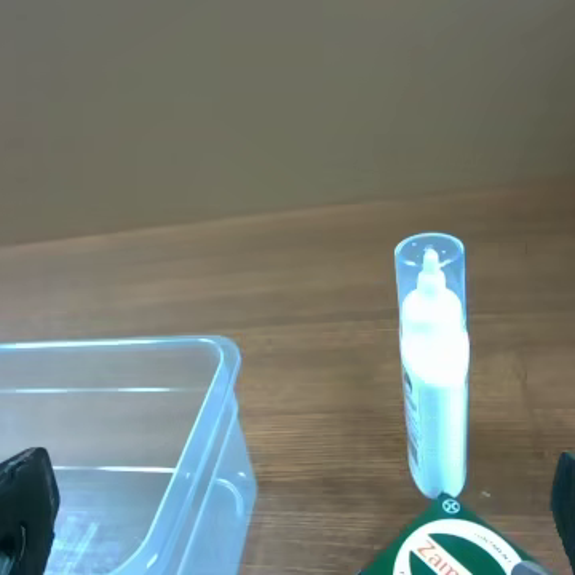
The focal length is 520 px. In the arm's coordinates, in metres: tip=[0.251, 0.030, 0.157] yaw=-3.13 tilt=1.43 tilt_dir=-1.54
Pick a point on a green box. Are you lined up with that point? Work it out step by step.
Green box: pixel (448, 548)
Spot straight below the gripper: below the image
Offset right in the image ≈ 0.035 m
Offset up in the image ≈ 0.066 m
Image right, in the arm's axes = (cos(yaw), sin(yaw)) = (cos(-3.13), sin(-3.13)) = (-1.000, -0.012)
Image up, in the arm's axes = (-sin(yaw), cos(yaw)) = (0.012, -1.000)
Move = offset right × image right + offset up × image up = 0.035 × (-1.000, -0.012) + 0.066 × (0.012, -1.000) = (-0.034, -0.066) m
Target = tip + move = (0.251, 0.030) + (-0.034, -0.066) = (0.217, -0.036) m
Length of the move = √((-0.034)² + (-0.066)²) = 0.074 m
Lined up (within 0.02 m)? 0.074 ≥ 0.02, so no
